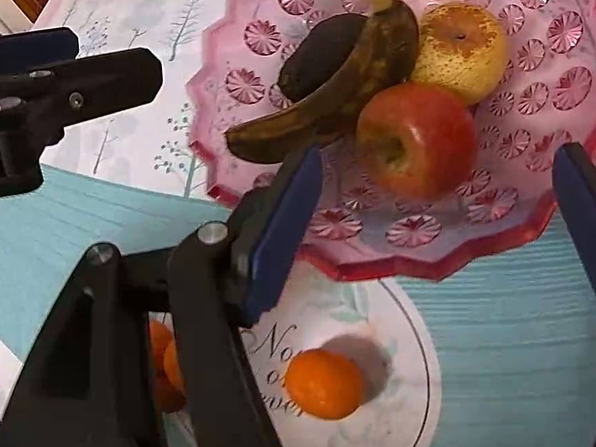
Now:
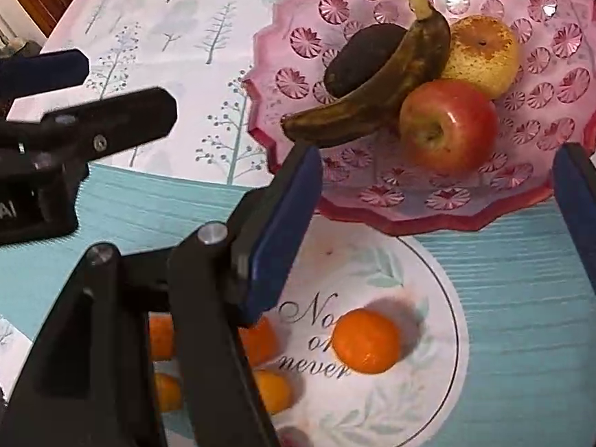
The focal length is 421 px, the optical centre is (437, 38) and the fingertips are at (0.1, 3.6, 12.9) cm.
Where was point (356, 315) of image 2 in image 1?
[312, 355]
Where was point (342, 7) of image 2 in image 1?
out of view
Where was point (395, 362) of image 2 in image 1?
[357, 406]
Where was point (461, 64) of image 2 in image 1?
[433, 64]
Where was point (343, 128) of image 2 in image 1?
[296, 140]
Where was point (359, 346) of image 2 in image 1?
[315, 389]
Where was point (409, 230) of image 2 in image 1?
[360, 275]
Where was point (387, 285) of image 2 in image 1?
[351, 320]
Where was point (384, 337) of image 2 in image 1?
[344, 380]
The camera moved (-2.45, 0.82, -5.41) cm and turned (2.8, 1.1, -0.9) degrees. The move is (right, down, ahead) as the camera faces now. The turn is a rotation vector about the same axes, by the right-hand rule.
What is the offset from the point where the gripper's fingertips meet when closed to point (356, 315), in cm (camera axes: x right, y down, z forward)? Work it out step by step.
Match in image 1: (312, 355)
Lens distortion: too large to triangulate
Estimated depth ≈ 21.3 cm
Right of the camera ≈ -5.0 cm
Down from the camera ≈ 17.0 cm
Offset = (right, down, depth) − fingertips = (-5.0, 17.0, 21.3) − (0.1, 3.6, 12.9) = (-5.1, 13.4, 8.4) cm
Between the fingers? no
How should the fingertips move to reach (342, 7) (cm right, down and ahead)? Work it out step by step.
Match in image 1: out of view, so can't triangulate
Estimated depth ≈ 37.6 cm
Right of the camera = (x − centre x) × depth ÷ focal length = (342 − 437) × 37.6 ÷ 421 = -8.5 cm
Down from the camera = (y − centre y) × depth ÷ focal length = (7 − 38) × 37.6 ÷ 421 = -2.8 cm
Offset = (right, down, depth) − fingertips = (-8.5, -2.8, 37.6) − (0.1, 3.6, 12.9) = (-8.6, -6.4, 24.7) cm
Between the fingers? no
